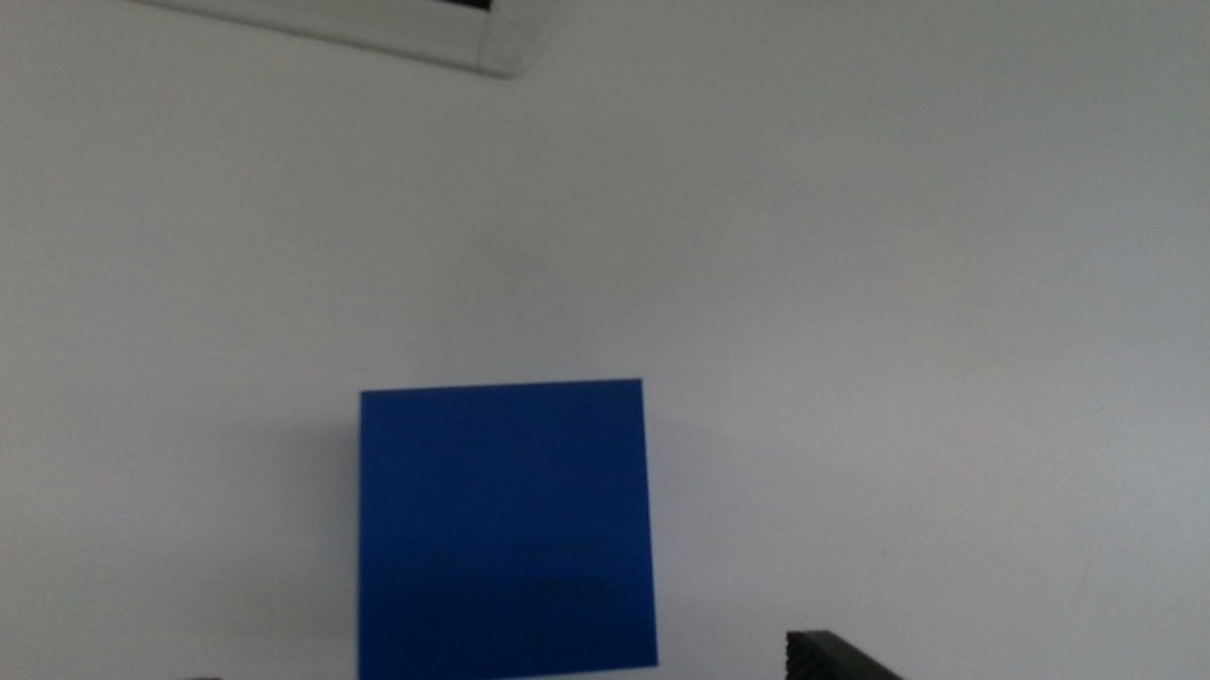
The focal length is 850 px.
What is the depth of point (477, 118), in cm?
20.1
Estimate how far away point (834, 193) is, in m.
0.20
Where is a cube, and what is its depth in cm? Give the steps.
Location: (505, 526)
Edges: (359, 537), (648, 525)
Size in pixels = sqrt((648 - 359)^2 + (537 - 525)^2) = 289 px
Actual size: about 4.8 cm
Distance = focal length * actual size / size in pixels = 850 * 4.8 / 289 = 14.1 cm
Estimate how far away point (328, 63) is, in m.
0.20
